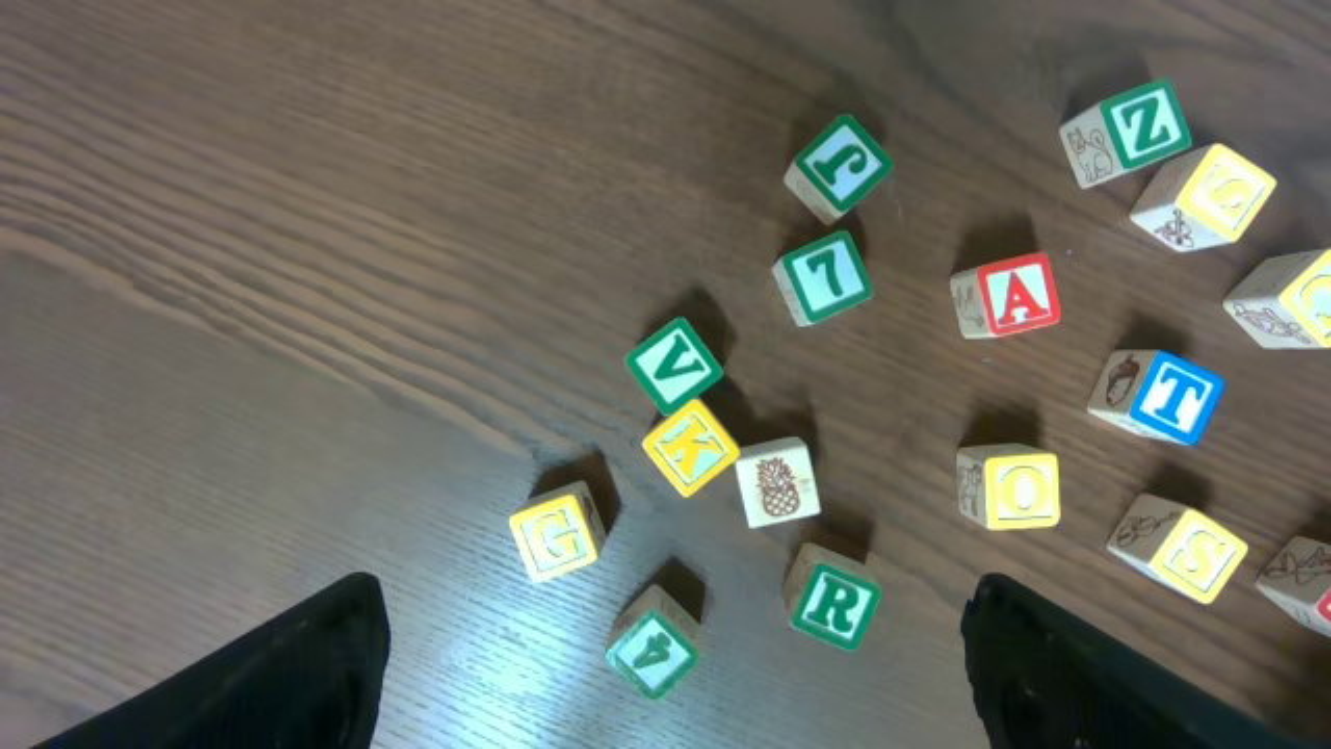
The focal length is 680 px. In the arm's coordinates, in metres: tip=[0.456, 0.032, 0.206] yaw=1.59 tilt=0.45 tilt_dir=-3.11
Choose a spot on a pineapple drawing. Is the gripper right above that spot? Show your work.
Pineapple drawing: at (778, 489)
Going straight down, the gripper lands at: (668, 457)
Gap right in the picture ≈ 0.045 m
Gap up in the picture ≈ -0.012 m
Picture right, in the arm's axes = (cos(yaw), sin(yaw)) = (cos(1.59), sin(1.59)) = (-0.019, 1.000)
Picture up, in the arm's axes = (-sin(yaw), cos(yaw)) = (-1.000, -0.019)
Move = gap right × picture right + gap up × picture up = 0.045 × (-0.019, 1.000) + (-0.012) × (-1.000, -0.019) = (0.011, 0.045) m
Target = tip + move = (0.456, 0.032) + (0.011, 0.045) = (0.467, 0.077) m
Length of the move = √(0.011² + 0.045²) = 0.046 m
Lined up (within 0.02 m)? 0.046 ≥ 0.02, so no
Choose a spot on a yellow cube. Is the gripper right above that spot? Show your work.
Yellow cube: at (691, 448)
Going straight down, the gripper lands at: (668, 457)
Gap right in the picture ≈ 0.009 m
Gap up in the picture ≈ 0.004 m
Picture right, in the arm's axes = (cos(yaw), sin(yaw)) = (cos(1.59), sin(1.59)) = (-0.019, 1.000)
Picture up, in the arm's axes = (-sin(yaw), cos(yaw)) = (-1.000, -0.019)
Move = gap right × picture right + gap up × picture up = 0.009 × (-0.019, 1.000) + 0.004 × (-1.000, -0.019) = (-0.004, 0.009) m
Target = tip + move = (0.456, 0.032) + (-0.004, 0.009) = (0.452, 0.041) m
Length of the move = √((-0.004)² + 0.009²) = 0.010 m
Lined up (within 0.02 m)? 0.010 < 0.02, so yes
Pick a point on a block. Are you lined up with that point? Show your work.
Block: at (843, 165)
Going straight down, the gripper lands at: (668, 457)
Gap right in the picture ≈ 0.068 m
Gap up in the picture ≈ 0.120 m
Picture right, in the arm's axes = (cos(yaw), sin(yaw)) = (cos(1.59), sin(1.59)) = (-0.019, 1.000)
Picture up, in the arm's axes = (-sin(yaw), cos(yaw)) = (-1.000, -0.019)
Move = gap right × picture right + gap up × picture up = 0.068 × (-0.019, 1.000) + 0.120 × (-1.000, -0.019) = (-0.121, 0.066) m
Target = tip + move = (0.456, 0.032) + (-0.121, 0.066) = (0.335, 0.098) m
Length of the move = √((-0.121)² + 0.066²) = 0.138 m
Lined up (within 0.02 m)? 0.138 ≥ 0.02, so no
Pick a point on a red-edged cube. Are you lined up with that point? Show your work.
Red-edged cube: at (1005, 292)
Going straight down, the gripper lands at: (668, 457)
Gap right in the picture ≈ 0.135 m
Gap up in the picture ≈ 0.069 m
Picture right, in the arm's axes = (cos(yaw), sin(yaw)) = (cos(1.59), sin(1.59)) = (-0.019, 1.000)
Picture up, in the arm's axes = (-sin(yaw), cos(yaw)) = (-1.000, -0.019)
Move = gap right × picture right + gap up × picture up = 0.135 × (-0.019, 1.000) + 0.069 × (-1.000, -0.019) = (-0.072, 0.134) m
Target = tip + move = (0.456, 0.032) + (-0.072, 0.134) = (0.384, 0.166) m
Length of the move = √((-0.072)² + 0.134²) = 0.152 m
Lined up (within 0.02 m)? 0.152 ≥ 0.02, so no
